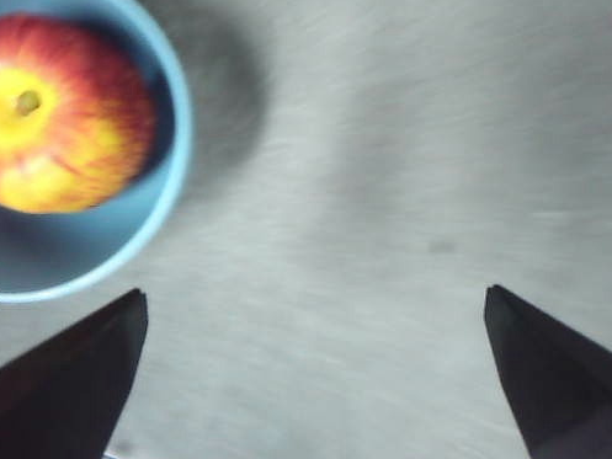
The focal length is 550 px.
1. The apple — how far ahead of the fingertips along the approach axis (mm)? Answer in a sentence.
The gripper's remaining advance to be level with the apple is 76 mm.
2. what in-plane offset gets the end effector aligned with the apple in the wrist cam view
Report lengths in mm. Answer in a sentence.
To center the apple on the tool axis, the gripper moves 93 mm to the left and 23 mm up.
